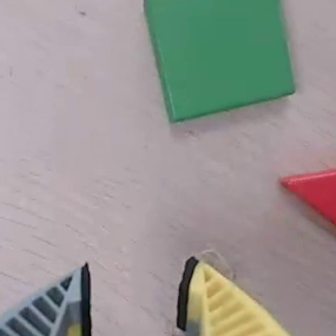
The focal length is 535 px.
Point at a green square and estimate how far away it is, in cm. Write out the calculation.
Location: (218, 40)
Edge pixels: (155, 59), (285, 29)
Apparent span = sqrt((285 - 155)^2 + (59 - 29)^2) = 133 px
Real span: about 3.7 cm
Depth = focal length * real span / apparent span = 535 * 3.7 / 133 = 14.9 cm
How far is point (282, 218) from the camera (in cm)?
16.4
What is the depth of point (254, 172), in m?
0.162
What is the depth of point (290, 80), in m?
0.152
